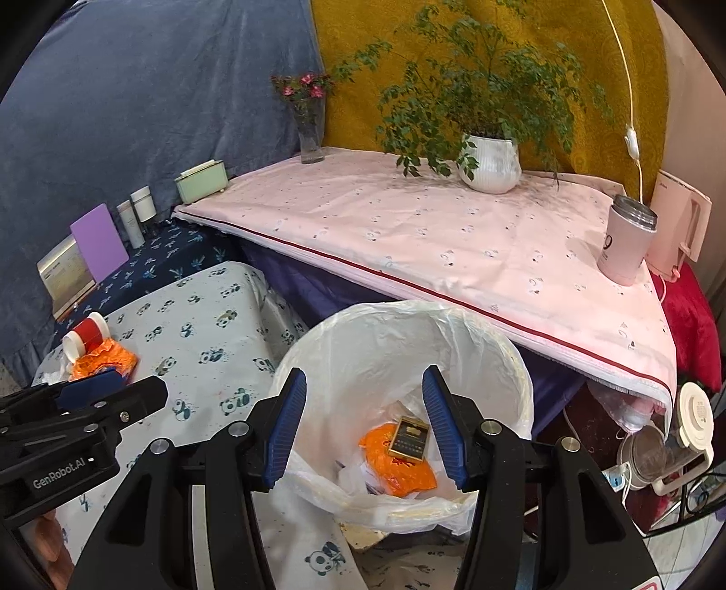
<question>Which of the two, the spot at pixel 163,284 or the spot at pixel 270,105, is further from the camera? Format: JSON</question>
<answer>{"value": "spot at pixel 270,105"}</answer>
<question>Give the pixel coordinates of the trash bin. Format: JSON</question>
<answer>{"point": [517, 363]}</answer>
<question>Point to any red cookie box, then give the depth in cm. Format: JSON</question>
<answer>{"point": null, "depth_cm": null}</answer>
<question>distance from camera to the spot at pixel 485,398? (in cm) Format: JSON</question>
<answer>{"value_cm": 30.3}</answer>
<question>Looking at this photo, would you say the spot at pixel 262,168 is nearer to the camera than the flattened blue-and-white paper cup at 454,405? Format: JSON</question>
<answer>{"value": null}</answer>
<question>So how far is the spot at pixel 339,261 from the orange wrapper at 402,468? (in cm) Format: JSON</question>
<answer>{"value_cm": 32.5}</answer>
